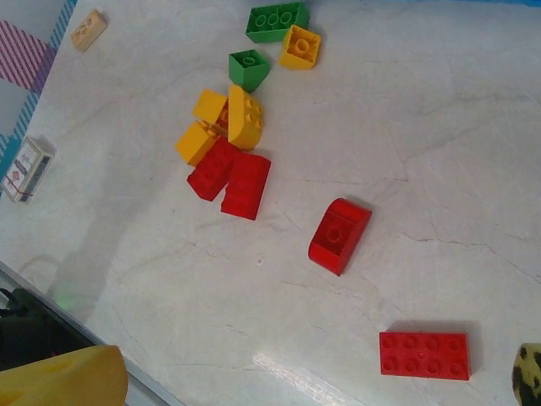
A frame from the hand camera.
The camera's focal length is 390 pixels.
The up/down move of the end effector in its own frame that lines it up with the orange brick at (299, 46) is 5.2 cm up.
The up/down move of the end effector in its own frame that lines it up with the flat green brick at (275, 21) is 7.6 cm up.
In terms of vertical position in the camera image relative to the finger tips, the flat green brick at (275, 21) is further up.
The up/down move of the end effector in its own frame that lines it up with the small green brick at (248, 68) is 3.1 cm up.
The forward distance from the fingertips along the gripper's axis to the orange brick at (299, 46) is 36.7 cm.
